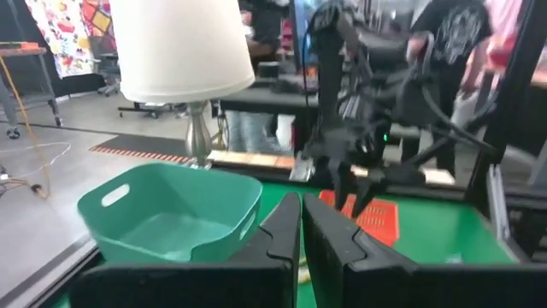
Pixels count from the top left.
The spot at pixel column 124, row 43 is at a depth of 45.0 cm.
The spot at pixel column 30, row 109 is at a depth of 417.0 cm.
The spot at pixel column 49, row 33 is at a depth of 423.1 cm.
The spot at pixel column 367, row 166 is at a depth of 42.2 cm.
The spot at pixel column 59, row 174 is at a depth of 252.4 cm.
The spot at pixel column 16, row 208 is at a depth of 204.7 cm.
